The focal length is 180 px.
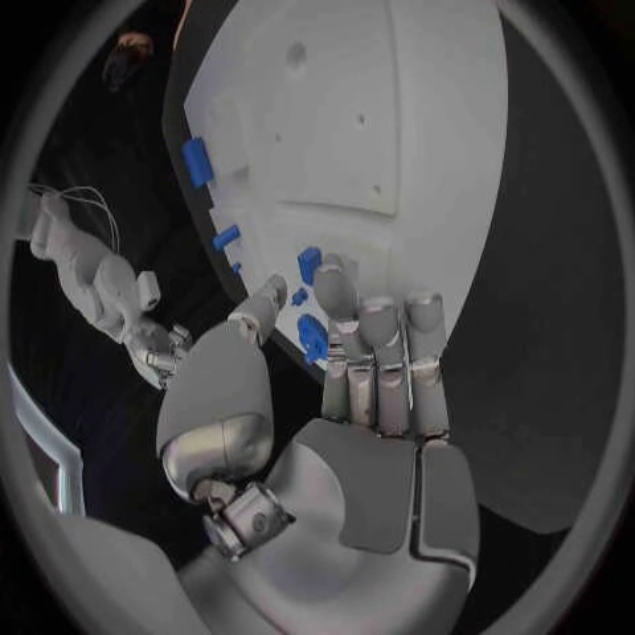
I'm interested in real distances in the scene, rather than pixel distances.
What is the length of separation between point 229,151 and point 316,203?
0.345 feet

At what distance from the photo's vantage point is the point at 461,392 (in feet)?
0.447

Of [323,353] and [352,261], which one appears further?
[323,353]

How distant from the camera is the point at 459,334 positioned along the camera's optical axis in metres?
0.112

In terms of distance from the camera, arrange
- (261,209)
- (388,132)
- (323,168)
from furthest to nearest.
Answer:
1. (261,209)
2. (323,168)
3. (388,132)

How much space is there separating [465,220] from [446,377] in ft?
0.397

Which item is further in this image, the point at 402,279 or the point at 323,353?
the point at 323,353

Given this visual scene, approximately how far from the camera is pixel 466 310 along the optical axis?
99mm

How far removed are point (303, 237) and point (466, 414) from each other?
0.715 feet

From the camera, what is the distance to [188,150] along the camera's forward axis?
16.9 cm

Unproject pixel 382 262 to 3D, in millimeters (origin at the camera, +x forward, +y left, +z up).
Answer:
(109, -40, 28)

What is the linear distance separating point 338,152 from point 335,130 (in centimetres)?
1.1

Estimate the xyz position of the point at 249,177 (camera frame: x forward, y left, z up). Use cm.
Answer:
(16.3, 7.6, 11.9)

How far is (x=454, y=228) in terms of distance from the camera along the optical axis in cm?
7.4

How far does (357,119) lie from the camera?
7.0 cm

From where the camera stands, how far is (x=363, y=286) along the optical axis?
0.131 meters

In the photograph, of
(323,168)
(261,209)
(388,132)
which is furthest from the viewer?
(261,209)

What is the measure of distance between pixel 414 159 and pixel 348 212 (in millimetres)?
53

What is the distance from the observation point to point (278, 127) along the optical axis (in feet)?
0.327

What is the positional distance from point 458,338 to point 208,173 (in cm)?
33.6

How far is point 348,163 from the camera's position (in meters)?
0.087

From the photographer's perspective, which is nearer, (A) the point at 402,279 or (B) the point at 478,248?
(B) the point at 478,248

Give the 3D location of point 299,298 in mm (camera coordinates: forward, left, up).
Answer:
(205, 24, 17)
